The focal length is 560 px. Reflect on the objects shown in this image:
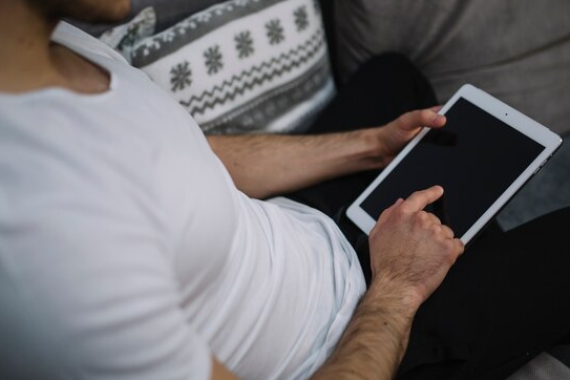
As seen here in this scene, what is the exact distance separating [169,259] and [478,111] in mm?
610

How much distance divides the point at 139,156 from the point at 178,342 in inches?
7.3

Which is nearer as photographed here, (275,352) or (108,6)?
(108,6)

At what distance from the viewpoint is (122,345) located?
0.46m

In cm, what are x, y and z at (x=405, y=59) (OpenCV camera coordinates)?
(26, -28, 119)

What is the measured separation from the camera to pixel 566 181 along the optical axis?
46.5 inches

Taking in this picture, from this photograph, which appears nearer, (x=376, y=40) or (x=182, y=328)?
(x=182, y=328)

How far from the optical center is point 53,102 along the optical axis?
52 centimetres

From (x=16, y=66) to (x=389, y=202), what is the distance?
0.59 meters

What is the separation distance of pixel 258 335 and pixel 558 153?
88 cm

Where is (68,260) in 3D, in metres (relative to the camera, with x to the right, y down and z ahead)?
(-0.18, 0.06, 0.45)

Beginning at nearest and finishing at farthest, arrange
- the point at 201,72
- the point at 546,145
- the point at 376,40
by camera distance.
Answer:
the point at 546,145
the point at 201,72
the point at 376,40

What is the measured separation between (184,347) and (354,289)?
365 mm

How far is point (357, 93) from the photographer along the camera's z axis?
1.16 metres

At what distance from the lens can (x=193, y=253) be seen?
57 centimetres

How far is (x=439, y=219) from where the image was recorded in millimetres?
848

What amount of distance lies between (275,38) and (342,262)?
480 mm

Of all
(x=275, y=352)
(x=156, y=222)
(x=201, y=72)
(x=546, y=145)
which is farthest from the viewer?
(x=201, y=72)

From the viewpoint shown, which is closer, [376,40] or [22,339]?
[22,339]

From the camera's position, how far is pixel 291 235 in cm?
79

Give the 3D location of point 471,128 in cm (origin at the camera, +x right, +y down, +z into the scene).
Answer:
(30, -10, 91)

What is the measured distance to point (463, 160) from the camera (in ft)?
2.92

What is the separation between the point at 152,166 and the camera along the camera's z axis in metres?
0.56
